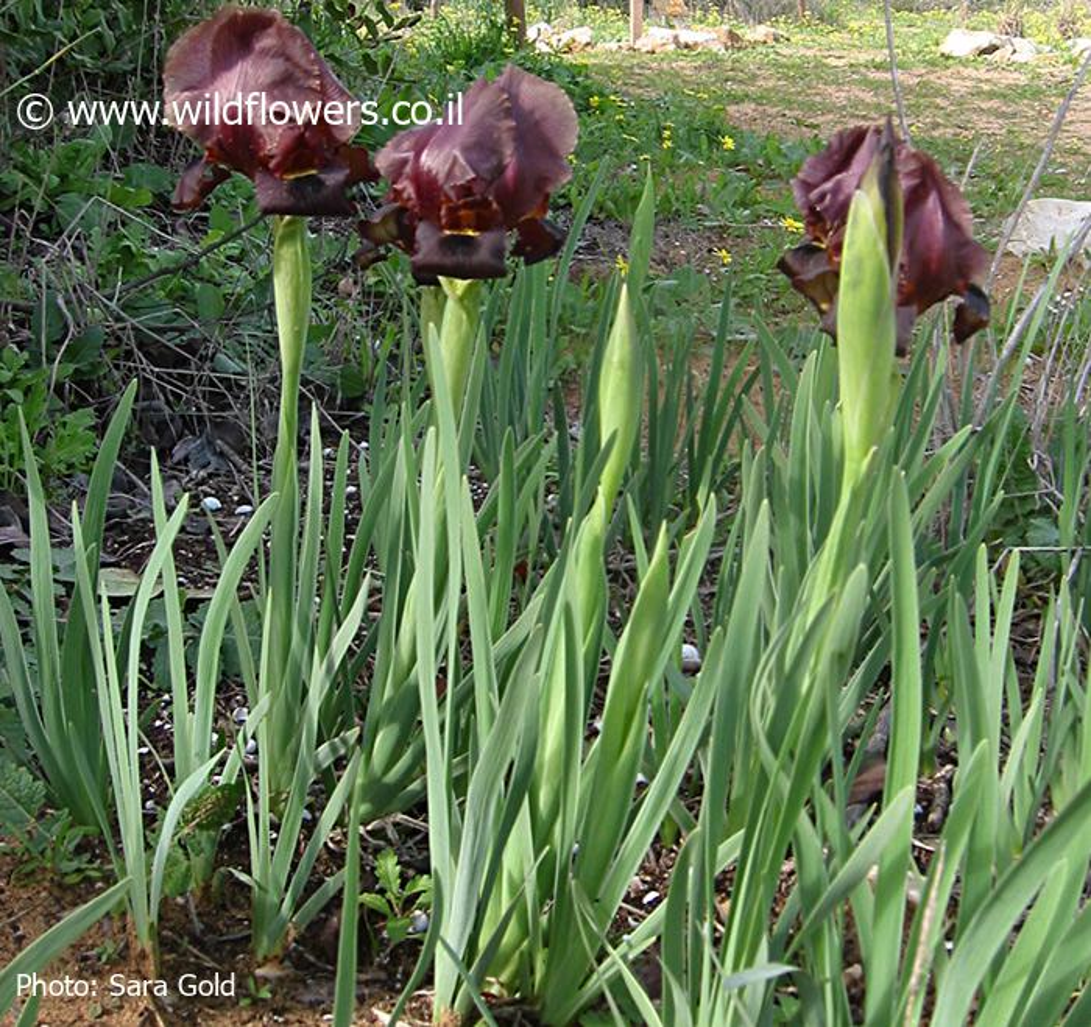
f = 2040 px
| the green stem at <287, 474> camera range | 91 centimetres |
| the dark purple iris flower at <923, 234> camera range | 80 centimetres |
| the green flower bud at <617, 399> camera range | 81 centimetres |
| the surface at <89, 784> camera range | 91 centimetres |
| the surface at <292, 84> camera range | 86 centimetres |
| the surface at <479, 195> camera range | 84 centimetres |
